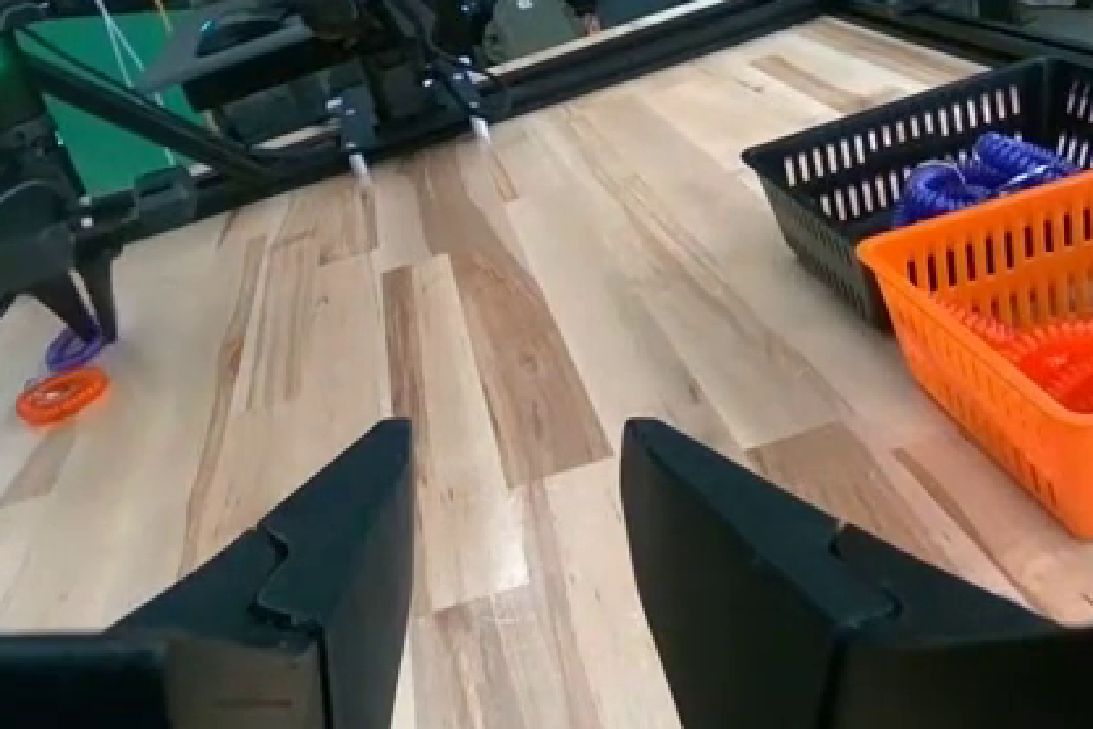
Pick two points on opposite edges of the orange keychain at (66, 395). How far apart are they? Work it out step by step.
Actual span ≈ 5.7 cm
Edge pixels: (20, 411), (109, 381)
Span in pixels = √((109 − 20)² + (411 − 381)²) = 94 px
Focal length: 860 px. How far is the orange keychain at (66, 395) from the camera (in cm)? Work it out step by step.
Depth = focal length × actual span / span in pixels = 860 × 5.7 / 94 = 52.1 cm
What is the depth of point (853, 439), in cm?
30.2
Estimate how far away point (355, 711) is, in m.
0.069
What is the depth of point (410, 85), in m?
0.720
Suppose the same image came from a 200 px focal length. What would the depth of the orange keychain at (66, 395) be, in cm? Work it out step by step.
Depth = focal length × actual span / span in pixels = 200 × 5.7 / 94 = 12.1 cm
